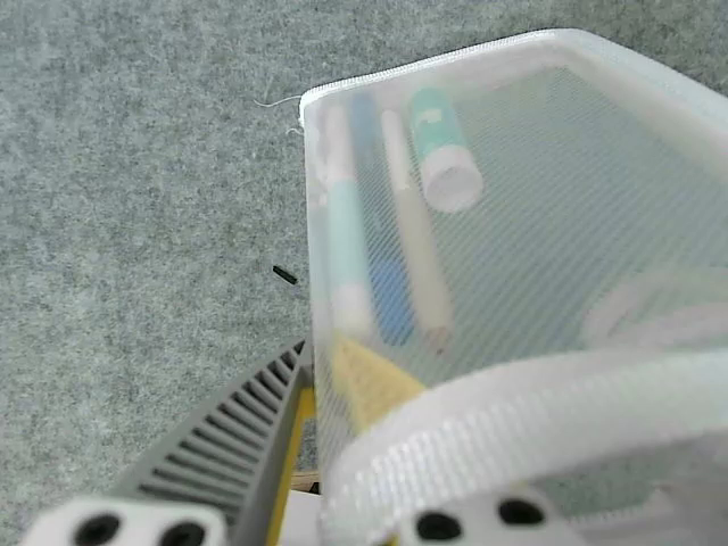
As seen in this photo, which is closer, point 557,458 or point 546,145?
point 557,458

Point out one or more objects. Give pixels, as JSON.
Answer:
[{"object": "mesh pouch", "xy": [535, 216]}]

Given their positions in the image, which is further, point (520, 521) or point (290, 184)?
point (290, 184)

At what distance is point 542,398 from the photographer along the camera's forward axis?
8.1 cm

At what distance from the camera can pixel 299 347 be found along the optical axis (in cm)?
12.8

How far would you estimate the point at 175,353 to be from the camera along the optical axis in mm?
249

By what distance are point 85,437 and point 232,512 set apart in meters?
0.213

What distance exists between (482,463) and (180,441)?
51 millimetres

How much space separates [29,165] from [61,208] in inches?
0.92

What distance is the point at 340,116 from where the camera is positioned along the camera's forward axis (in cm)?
22.1

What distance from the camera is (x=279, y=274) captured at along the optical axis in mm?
246

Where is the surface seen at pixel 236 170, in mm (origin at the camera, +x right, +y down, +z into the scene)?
(-53, -45, 239)

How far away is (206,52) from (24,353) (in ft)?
0.540

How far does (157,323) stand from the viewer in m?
0.247

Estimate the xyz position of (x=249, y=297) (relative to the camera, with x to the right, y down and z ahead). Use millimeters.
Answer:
(-49, 15, 248)

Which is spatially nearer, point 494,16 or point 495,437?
point 495,437

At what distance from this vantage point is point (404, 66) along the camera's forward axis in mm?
234

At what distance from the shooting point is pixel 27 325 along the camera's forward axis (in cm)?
24.4
